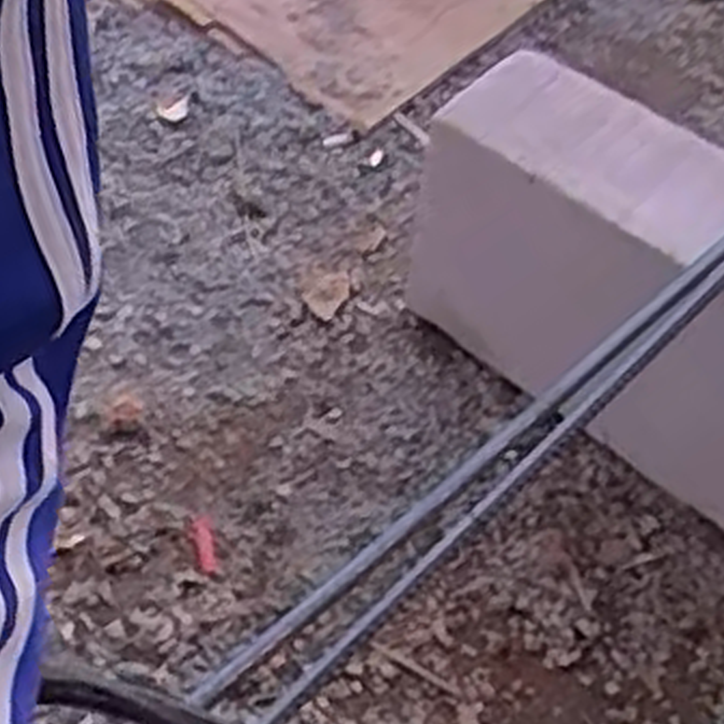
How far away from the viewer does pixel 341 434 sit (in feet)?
2.802

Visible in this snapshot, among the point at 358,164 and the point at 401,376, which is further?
the point at 358,164

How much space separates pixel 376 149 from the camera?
38.96 inches

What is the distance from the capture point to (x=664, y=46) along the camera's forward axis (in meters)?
1.039

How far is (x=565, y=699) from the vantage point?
0.766 meters

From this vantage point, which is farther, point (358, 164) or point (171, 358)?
point (358, 164)

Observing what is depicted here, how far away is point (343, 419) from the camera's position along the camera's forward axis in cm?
86.0

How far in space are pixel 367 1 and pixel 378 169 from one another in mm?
176

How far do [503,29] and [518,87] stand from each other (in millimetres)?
333

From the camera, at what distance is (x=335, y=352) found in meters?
0.890

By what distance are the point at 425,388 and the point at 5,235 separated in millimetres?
600

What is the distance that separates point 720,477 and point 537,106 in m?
0.242

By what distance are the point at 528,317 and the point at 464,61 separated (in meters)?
0.350

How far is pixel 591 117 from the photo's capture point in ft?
2.431

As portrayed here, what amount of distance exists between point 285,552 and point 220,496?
0.057 m

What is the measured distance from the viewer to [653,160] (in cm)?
72.4

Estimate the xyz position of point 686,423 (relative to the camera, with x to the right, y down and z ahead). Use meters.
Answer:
(0.189, 0.036, 0.753)

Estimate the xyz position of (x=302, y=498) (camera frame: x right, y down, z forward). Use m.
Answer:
(-0.041, 0.091, 0.823)

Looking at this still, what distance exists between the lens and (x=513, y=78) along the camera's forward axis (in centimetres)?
75.4

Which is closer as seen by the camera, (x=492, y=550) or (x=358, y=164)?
(x=492, y=550)

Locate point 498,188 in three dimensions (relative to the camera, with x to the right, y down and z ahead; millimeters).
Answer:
(81, -105, 754)
